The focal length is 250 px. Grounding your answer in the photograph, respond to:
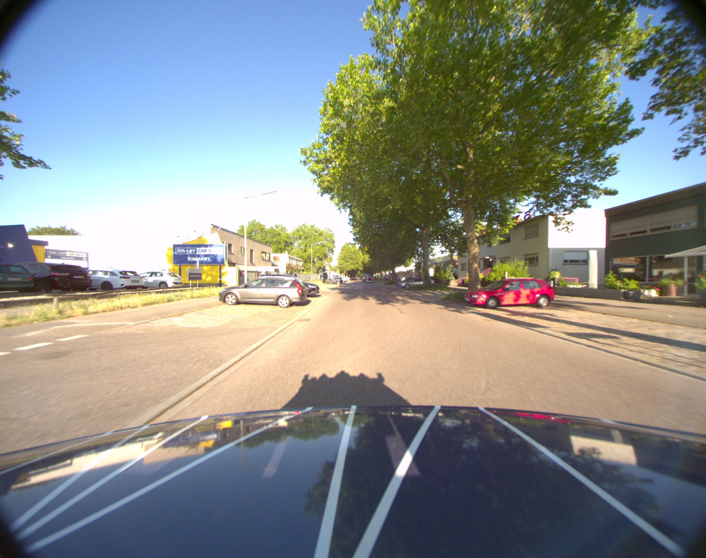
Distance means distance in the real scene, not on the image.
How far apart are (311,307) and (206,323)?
5.71m

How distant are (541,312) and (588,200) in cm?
854

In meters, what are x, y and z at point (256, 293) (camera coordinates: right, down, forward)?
(-4.87, 0.58, 12.30)

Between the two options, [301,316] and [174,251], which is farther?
[174,251]

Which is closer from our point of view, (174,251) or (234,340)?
(234,340)

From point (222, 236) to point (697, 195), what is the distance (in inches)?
1650

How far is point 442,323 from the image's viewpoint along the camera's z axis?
339 inches

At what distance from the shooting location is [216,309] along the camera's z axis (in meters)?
11.8

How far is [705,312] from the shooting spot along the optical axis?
949cm

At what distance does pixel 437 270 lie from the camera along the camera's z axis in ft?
149

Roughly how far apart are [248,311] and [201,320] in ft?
7.89

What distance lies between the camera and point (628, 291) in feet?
44.4

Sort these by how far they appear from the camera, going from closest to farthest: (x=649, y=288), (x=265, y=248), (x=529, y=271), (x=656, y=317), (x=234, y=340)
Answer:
(x=234, y=340) → (x=656, y=317) → (x=649, y=288) → (x=529, y=271) → (x=265, y=248)

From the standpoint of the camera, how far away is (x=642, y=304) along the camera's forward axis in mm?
12052

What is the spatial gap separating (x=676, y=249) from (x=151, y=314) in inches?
1126

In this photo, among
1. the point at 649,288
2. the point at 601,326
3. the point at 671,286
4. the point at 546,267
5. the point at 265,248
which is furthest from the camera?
the point at 265,248

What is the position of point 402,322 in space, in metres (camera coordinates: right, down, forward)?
(1.69, 1.43, 8.79)

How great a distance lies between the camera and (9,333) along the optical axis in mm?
6696

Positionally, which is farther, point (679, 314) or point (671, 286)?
point (671, 286)

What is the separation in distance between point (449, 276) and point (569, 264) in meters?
16.3

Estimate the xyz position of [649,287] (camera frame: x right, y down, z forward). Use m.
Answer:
(16.80, 0.31, 14.13)

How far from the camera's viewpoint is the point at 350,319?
975 cm

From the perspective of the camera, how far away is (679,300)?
11944 mm
